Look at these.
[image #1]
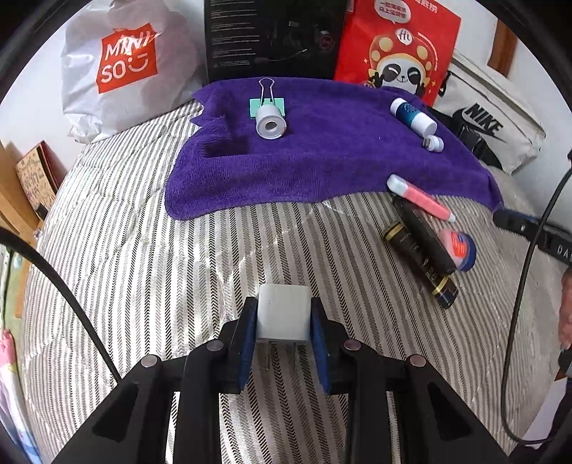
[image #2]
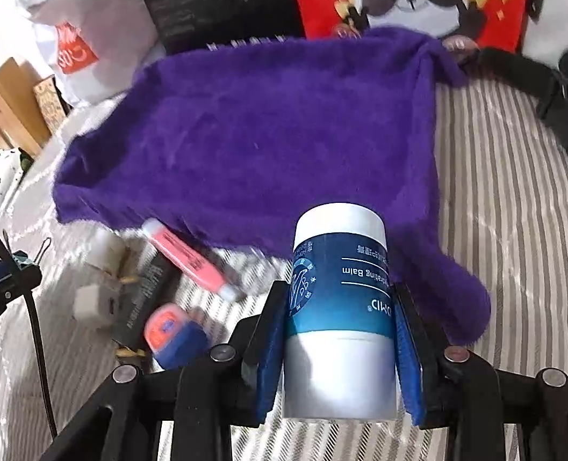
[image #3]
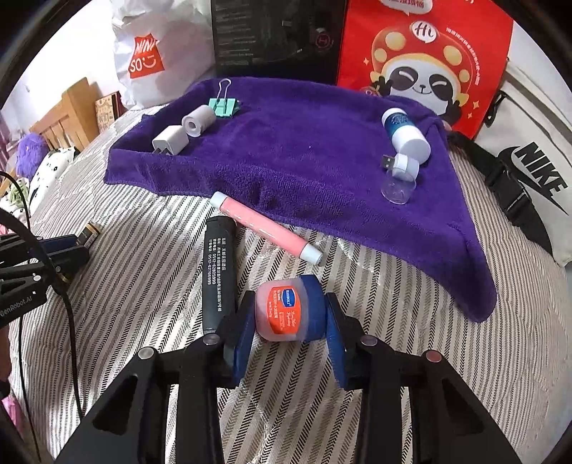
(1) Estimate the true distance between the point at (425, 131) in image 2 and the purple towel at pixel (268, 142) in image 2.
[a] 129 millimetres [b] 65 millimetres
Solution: [a] 129 millimetres
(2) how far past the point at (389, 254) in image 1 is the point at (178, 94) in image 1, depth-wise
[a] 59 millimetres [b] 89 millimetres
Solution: [b] 89 millimetres
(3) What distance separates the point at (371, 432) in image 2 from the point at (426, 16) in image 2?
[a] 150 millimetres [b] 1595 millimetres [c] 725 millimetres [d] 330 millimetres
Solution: [d] 330 millimetres
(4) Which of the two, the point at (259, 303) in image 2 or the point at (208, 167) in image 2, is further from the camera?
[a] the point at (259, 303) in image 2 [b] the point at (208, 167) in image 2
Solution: [b] the point at (208, 167) in image 2
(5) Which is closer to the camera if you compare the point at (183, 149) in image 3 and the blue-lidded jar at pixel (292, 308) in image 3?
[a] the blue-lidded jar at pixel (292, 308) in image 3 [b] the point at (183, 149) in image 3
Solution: [a] the blue-lidded jar at pixel (292, 308) in image 3
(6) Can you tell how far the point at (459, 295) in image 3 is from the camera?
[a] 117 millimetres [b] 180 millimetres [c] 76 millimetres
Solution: [a] 117 millimetres
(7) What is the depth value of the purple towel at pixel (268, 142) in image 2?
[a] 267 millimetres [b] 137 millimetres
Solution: [a] 267 millimetres
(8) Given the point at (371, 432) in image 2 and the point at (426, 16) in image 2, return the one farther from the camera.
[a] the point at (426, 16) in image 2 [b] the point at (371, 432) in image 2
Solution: [a] the point at (426, 16) in image 2
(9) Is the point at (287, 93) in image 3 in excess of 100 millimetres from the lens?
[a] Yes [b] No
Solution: [a] Yes
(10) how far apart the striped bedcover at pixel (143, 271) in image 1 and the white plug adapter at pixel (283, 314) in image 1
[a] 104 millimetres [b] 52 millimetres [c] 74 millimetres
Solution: [a] 104 millimetres
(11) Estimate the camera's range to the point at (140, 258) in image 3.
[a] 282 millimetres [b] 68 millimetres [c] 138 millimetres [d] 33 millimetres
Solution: [c] 138 millimetres
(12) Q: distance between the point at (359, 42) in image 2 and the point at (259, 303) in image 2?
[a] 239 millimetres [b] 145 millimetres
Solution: [a] 239 millimetres
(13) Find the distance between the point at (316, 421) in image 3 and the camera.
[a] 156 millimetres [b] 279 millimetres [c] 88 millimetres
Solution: [c] 88 millimetres
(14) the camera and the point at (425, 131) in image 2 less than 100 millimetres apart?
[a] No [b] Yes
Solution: [a] No
